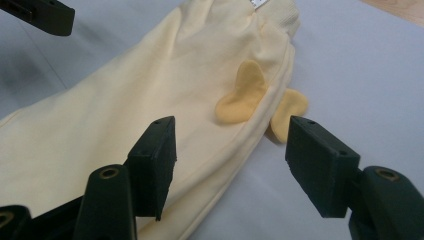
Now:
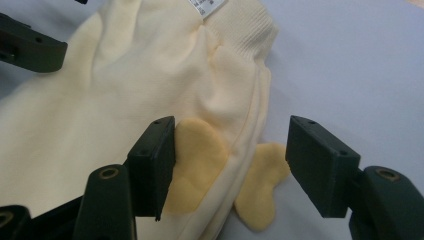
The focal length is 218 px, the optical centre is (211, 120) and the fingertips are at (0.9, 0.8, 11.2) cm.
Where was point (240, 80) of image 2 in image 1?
[279, 44]
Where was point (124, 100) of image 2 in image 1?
[203, 56]
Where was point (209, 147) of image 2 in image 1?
[260, 79]
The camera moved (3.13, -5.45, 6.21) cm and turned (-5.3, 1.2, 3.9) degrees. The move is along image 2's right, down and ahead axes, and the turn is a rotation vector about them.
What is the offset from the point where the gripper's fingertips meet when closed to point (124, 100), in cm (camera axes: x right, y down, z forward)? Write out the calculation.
Same point in image 1: (203, 56)
Lens distortion: small
Without the rotation = (203, 56) rotated by (5.3, -1.2, -3.9) degrees = (193, 34)
Parallax in x = 193 - 124 = 69 px
Pixels from centre = 193 - 211 = -18 px
Depth = (focal length × move right - pixels from centre × move ahead) / parallax = (218 × 3.13 - (-18) × 6.21) / 69 = (682.34 - (-111.78)) / 69 = 794.12 / 69 = 11.5 cm
Right of the camera = (x - centre x) × depth / focal length = (124 - 211) × 11.5 / 218 = -4.6 cm
Down from the camera = (y - centre y) × depth / focal length = (100 - 120) × 11.5 / 218 = -1.1 cm
From the fingertips = (right, down, depth) - fingertips = (-4.6, -1.1, 11.5) - (0.9, 0.8, 11.2) = (-5.5, -1.9, 0.3) cm
Between the fingers? no
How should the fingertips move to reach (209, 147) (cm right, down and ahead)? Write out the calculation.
Same point in image 1: (260, 79)
Lens distortion: small
Without the rotation = (260, 79) rotated by (5.3, -1.2, -3.9) degrees = (253, 55)
Parallax in y = 55 - 147 = -92 px
Pixels from centre = 55 - 120 = -65 px
Depth = (focal length × move down - pixels from centre × move ahead) / parallax = (218 × (-5.45) - (-65) × 6.21) / (-92) = (-1188.1 - (-403.65)) / (-92) = -784.45 / (-92) = 8.5 cm
Right of the camera = (x - centre x) × depth / focal length = (209 - 211) × 8.5 / 218 = -0.1 cm
Down from the camera = (y - centre y) × depth / focal length = (147 - 120) × 8.5 / 218 = 1.1 cm
From the fingertips = (right, down, depth) - fingertips = (-0.1, 1.1, 8.5) - (0.9, 0.8, 11.2) = (-1.0, 0.3, -2.7) cm
Between the fingers? maybe
